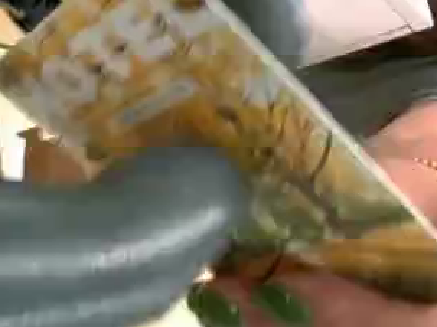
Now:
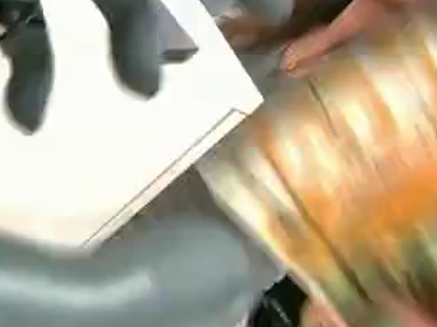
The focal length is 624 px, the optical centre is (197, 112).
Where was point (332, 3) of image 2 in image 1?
out of view
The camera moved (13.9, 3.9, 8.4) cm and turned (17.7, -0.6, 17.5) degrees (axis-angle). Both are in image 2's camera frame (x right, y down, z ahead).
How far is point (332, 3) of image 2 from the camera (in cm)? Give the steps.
In image 1: out of view, so can't triangulate
Estimated depth ≈ 71.5 cm
